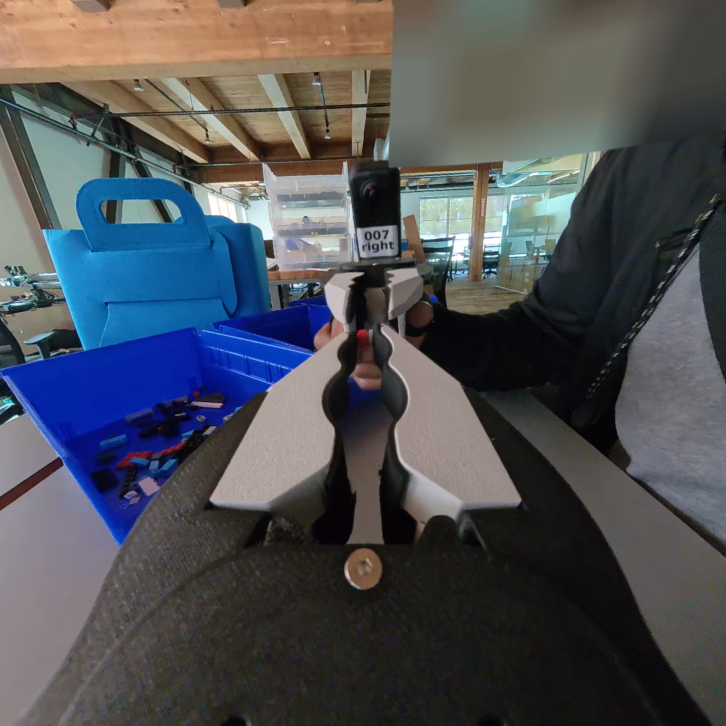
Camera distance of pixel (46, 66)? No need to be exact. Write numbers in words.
Two hundred eighty-nine centimetres
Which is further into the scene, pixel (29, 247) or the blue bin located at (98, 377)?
Pixel (29, 247)
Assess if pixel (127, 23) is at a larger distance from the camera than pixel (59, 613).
Yes
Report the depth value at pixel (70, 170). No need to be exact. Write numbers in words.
Four hundred twenty-three centimetres
